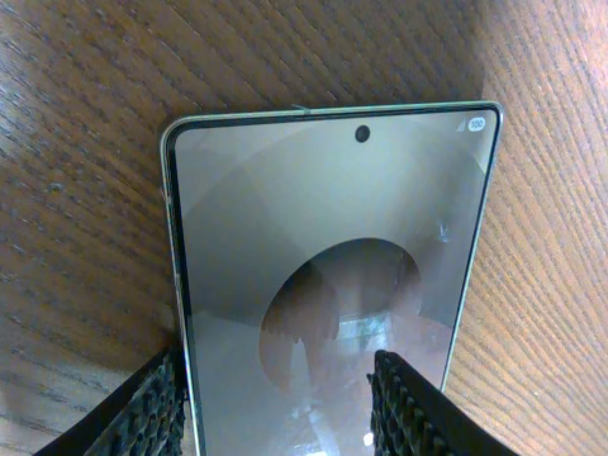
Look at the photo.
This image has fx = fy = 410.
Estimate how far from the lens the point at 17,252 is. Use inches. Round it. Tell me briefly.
Looks like 3 inches.

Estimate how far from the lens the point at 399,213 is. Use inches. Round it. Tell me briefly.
Looks like 4 inches.

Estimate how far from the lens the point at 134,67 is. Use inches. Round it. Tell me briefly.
Looks like 3 inches.

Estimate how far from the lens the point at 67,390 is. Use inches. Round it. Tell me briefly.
Looks like 3 inches.

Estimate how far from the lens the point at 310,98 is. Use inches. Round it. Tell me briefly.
Looks like 3 inches.

